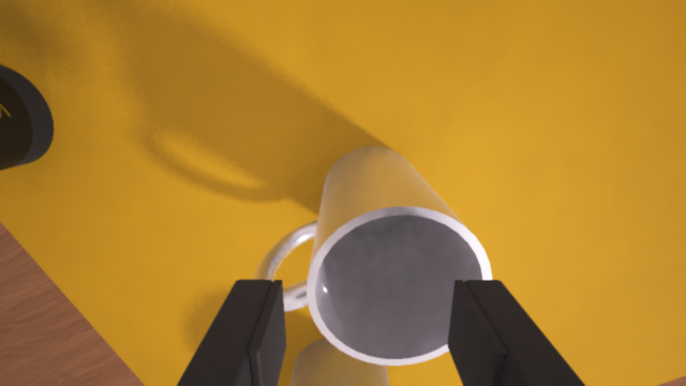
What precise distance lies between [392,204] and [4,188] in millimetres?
269

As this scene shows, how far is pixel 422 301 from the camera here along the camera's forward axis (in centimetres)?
15.0

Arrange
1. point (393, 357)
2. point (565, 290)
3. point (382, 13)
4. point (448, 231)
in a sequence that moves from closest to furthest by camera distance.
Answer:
1. point (393, 357)
2. point (448, 231)
3. point (382, 13)
4. point (565, 290)

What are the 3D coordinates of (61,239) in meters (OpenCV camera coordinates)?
(-0.199, 0.033, 0.233)

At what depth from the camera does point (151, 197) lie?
0.223 metres

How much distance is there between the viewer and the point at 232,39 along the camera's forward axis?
193 millimetres

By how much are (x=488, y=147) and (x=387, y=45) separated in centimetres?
9.1

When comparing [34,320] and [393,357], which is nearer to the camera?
[393,357]

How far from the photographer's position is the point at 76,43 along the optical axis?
19.3 cm

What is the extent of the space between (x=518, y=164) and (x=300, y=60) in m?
0.155

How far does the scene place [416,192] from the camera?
0.123 metres

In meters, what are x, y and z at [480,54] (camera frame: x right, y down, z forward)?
(0.082, -0.083, 0.196)

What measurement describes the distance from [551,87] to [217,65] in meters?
0.205

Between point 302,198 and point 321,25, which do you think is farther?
point 302,198

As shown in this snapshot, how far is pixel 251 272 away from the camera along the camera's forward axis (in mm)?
241

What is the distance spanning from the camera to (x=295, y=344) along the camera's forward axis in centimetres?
26.1

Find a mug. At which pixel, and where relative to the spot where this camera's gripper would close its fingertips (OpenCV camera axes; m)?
(381, 261), offset (0.015, 0.004, 0.095)

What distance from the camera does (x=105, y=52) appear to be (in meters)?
0.195
